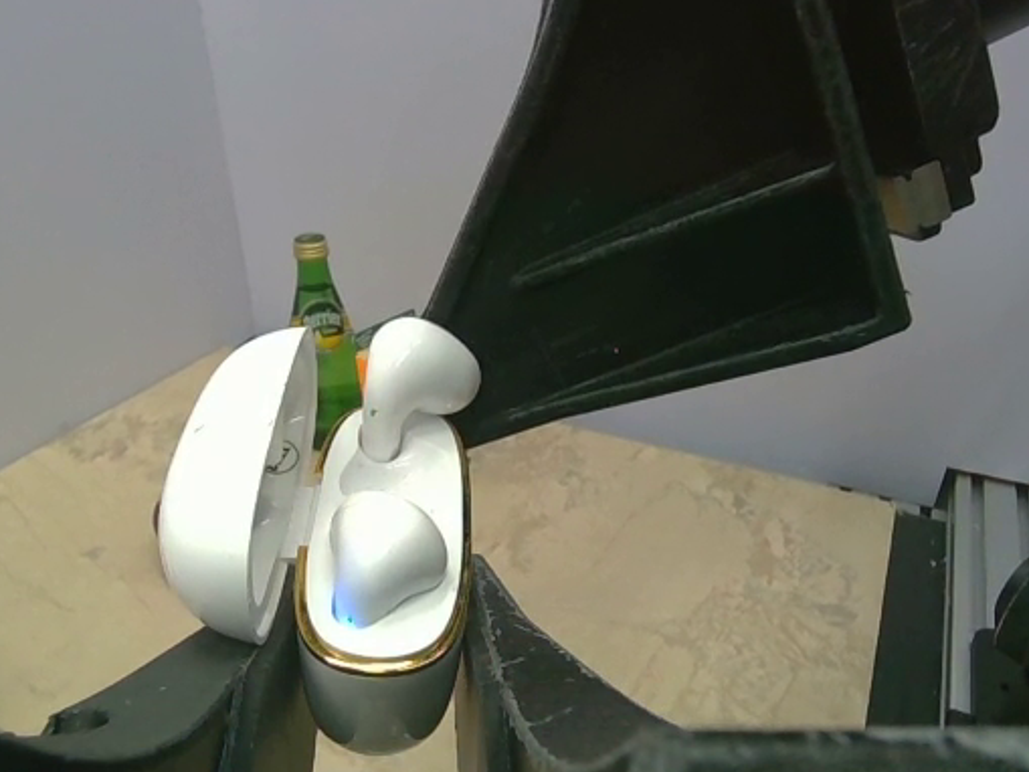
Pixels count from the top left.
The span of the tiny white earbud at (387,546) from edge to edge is 14 mm.
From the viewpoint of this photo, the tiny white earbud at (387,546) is 97 mm away.
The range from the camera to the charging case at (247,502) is 91 mm.
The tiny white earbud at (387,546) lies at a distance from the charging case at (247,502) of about 18 mm.
